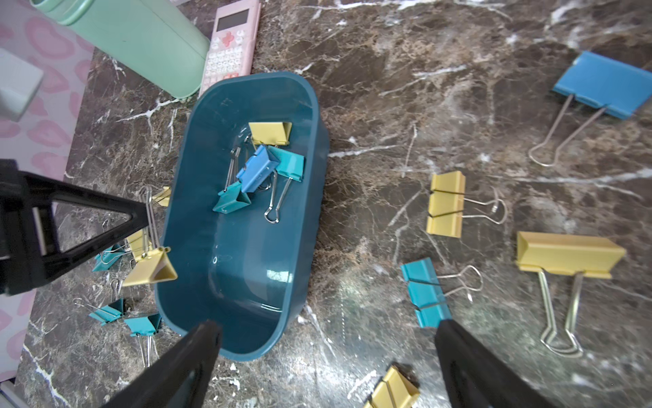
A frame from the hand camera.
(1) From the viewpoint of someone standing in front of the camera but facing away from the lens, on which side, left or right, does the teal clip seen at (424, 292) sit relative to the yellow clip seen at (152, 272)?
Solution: right
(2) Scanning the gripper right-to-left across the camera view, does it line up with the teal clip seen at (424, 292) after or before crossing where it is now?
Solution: before
